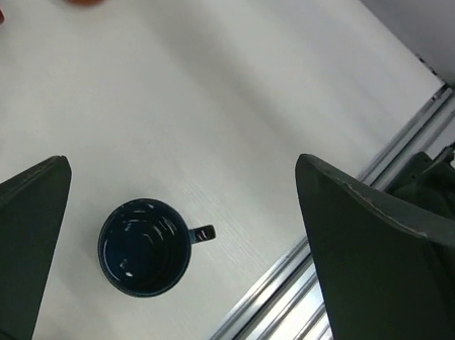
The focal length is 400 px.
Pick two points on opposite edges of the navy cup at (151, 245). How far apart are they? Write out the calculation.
Physical span ~ 8.7 cm
Endpoints: (112, 213), (184, 272)
Span in the image = sqrt((184 - 112)**2 + (272 - 213)**2) = 93 px
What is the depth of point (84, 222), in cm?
44.8
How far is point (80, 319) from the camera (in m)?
0.409
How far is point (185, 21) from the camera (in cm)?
58.8
